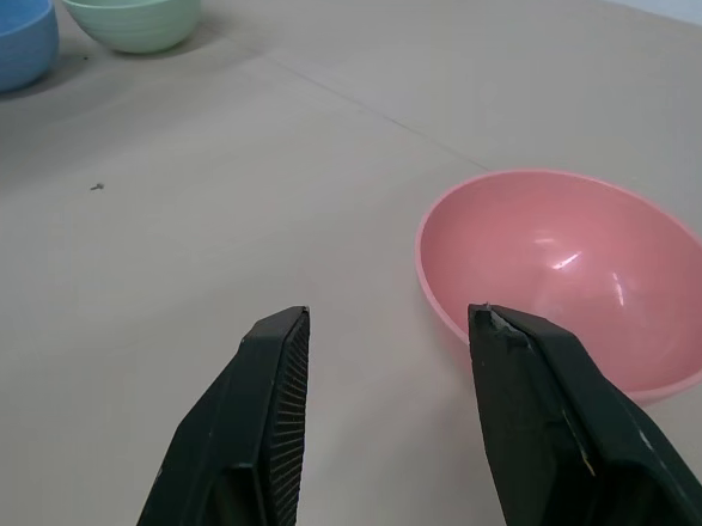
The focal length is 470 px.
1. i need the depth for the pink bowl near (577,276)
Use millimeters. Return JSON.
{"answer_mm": 254}
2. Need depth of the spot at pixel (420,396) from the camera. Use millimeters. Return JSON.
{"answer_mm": 221}
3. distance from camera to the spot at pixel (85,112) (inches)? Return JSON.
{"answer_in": 15.7}
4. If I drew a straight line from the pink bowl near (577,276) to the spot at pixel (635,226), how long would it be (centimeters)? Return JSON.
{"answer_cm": 3.8}
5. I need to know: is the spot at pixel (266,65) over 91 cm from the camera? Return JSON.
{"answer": false}
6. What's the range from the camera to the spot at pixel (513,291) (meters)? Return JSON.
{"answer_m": 0.247}
